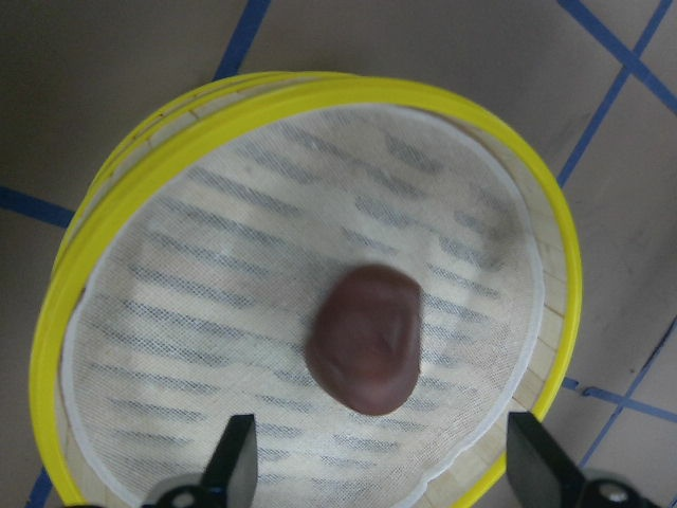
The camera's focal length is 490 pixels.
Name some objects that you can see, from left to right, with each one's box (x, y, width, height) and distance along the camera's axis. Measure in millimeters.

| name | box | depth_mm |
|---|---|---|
| white mesh cloth | [61, 105, 483, 402] | 192 |
| brown round object | [306, 265, 115, 150] | 216 |

